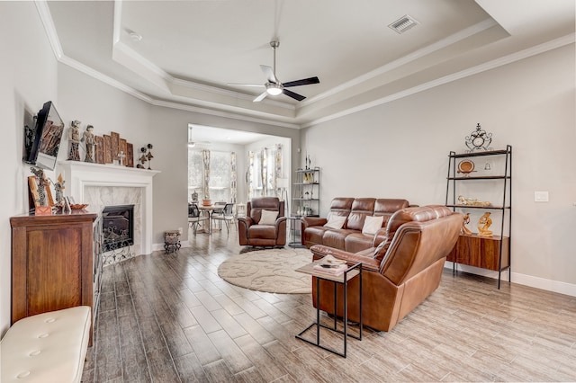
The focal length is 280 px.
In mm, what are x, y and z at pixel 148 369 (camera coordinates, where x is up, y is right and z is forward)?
(-1255, -981, 1943)

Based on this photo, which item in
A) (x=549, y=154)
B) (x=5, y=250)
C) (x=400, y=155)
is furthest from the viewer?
(x=400, y=155)

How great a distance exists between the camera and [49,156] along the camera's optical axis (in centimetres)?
271

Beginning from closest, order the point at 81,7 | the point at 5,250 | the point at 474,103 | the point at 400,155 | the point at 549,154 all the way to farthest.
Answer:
the point at 5,250, the point at 81,7, the point at 549,154, the point at 474,103, the point at 400,155

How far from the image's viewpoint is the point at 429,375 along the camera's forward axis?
1.87m

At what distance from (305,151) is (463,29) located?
4.45 m

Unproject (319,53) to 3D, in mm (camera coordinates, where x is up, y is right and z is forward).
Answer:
(2126, 492, 4238)

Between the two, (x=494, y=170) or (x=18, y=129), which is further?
(x=494, y=170)

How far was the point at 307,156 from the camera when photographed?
7441 mm

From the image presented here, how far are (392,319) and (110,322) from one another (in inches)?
102

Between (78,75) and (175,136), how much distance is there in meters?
1.94

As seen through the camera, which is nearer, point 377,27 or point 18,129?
point 18,129

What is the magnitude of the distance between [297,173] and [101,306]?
216 inches

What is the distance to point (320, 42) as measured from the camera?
3.93 metres

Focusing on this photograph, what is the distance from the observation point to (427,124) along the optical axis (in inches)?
186

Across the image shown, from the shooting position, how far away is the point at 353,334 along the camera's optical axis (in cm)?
238

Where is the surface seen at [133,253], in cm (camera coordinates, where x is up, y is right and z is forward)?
(-113, -284, 506)

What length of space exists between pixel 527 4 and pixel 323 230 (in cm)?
411

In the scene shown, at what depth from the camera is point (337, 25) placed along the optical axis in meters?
3.51

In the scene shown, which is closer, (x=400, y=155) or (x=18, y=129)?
(x=18, y=129)

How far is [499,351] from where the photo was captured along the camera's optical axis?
7.07 feet

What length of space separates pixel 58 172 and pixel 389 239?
4.39 meters

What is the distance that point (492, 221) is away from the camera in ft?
13.0
